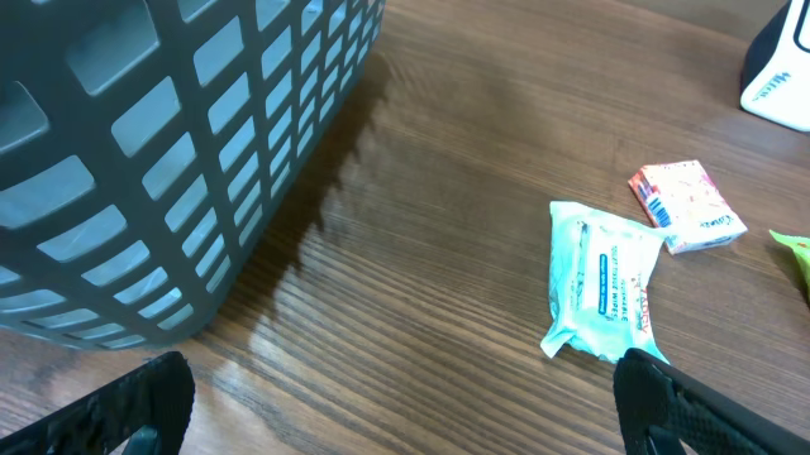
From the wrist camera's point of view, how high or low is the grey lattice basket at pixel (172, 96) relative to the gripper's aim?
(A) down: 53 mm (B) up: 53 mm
(B)
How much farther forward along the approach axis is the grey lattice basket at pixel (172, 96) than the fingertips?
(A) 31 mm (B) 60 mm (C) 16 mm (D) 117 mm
(B)
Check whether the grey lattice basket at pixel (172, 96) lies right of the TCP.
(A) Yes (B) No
(B)
